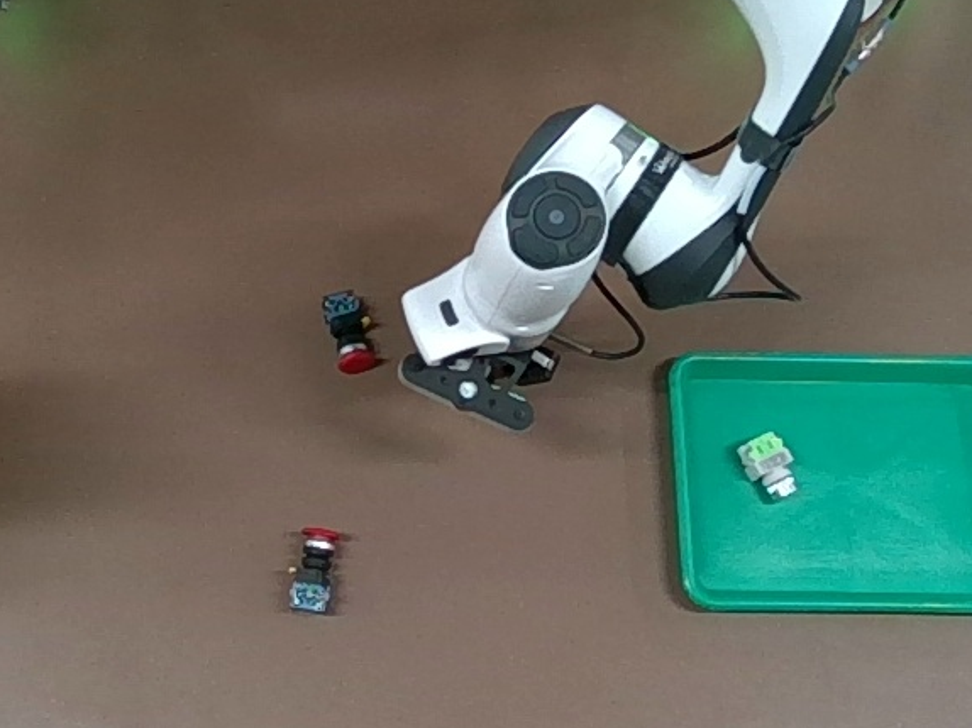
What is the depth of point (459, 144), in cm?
122.6
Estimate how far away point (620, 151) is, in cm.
81.3
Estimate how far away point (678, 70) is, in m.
1.250
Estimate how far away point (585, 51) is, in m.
1.261
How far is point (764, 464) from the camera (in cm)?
106.2
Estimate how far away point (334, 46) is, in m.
1.250
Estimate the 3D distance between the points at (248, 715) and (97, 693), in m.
0.142
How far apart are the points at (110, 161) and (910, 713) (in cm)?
97.4
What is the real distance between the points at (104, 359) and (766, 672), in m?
0.714
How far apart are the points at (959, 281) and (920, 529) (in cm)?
27.7
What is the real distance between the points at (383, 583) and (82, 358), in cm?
38.8
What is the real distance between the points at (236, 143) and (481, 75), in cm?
28.6
